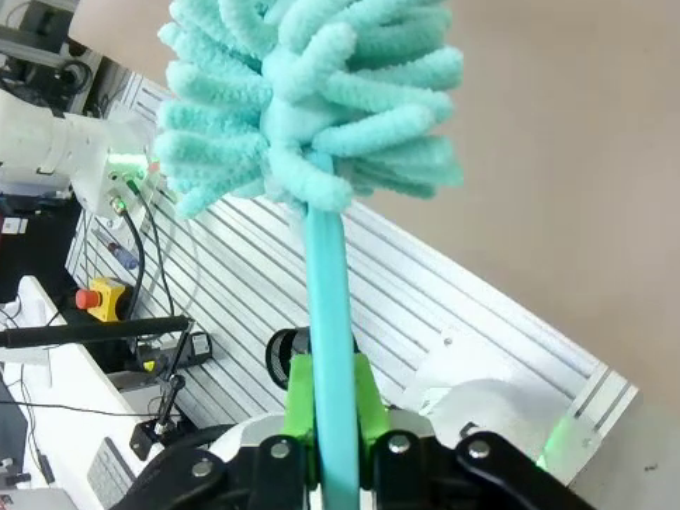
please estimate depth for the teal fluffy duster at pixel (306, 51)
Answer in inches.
That's 4 in.
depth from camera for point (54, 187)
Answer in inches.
Roughly 85 in from the viewpoint.
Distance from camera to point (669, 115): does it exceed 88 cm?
no
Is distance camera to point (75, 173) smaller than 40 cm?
no
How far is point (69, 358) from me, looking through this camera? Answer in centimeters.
Around 87 cm.
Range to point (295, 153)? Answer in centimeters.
Estimated at 11 cm.
